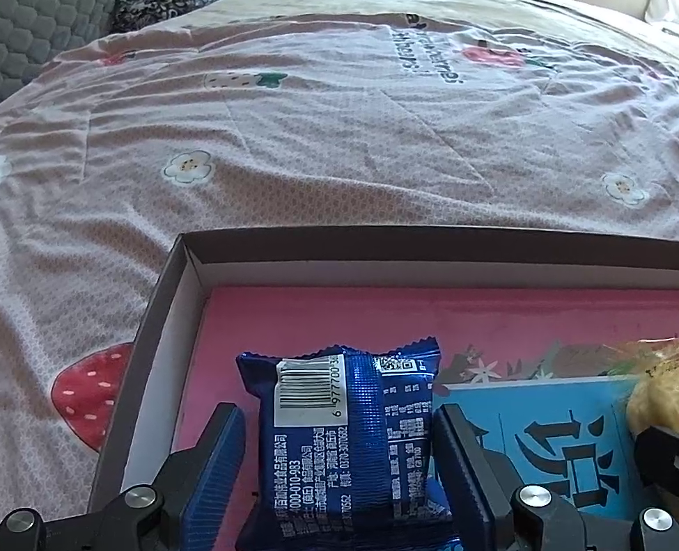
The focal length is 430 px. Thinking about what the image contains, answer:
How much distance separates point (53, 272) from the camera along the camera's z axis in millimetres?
198

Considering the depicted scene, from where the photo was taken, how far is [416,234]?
0.566 feet

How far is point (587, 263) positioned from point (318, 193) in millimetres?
137

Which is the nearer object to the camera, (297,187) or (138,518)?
(138,518)

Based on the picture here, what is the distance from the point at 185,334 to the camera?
16.3 cm

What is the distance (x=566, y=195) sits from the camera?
0.224 metres

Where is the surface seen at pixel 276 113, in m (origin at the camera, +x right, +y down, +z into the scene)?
(-0.045, -0.116, 0.290)

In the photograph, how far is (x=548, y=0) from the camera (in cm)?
87.9

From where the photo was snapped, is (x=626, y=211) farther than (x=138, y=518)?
Yes

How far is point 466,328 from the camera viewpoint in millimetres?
170

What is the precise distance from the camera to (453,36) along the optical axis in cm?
45.4

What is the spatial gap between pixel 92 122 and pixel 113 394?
0.897ft

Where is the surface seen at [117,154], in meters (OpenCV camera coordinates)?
(-0.158, -0.088, 0.271)

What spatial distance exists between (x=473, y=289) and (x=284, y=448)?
0.109 m

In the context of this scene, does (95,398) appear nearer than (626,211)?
Yes

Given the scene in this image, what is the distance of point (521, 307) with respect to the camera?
0.575 ft

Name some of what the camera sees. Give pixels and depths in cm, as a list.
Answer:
- shallow box (182, 270): 16.8 cm
- blue packet (349, 443): 11.6 cm
- bed (349, 138): 26.2 cm

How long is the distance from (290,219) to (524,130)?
0.180 m
